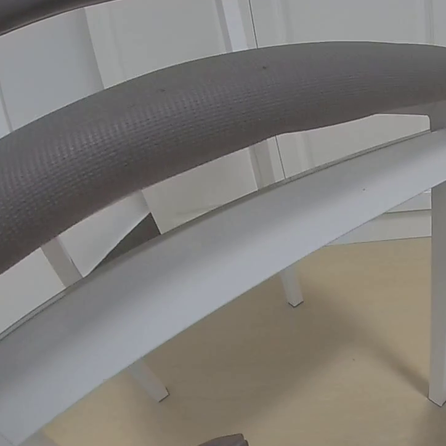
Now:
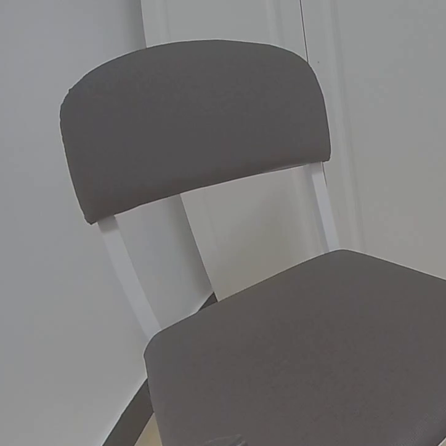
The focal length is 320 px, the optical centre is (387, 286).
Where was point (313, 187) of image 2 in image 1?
[223, 10]
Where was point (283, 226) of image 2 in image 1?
hidden
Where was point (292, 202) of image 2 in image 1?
hidden
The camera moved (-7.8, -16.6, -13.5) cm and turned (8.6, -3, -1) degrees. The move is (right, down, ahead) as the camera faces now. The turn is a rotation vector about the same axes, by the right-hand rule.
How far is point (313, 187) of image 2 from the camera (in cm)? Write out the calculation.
In image 1: (223, 10)
Lens distortion: too large to triangulate
Depth by eye ≈ 53.8 cm
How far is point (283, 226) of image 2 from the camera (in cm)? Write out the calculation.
In image 1: hidden, so can't triangulate
Depth by eye ≈ 77.1 cm
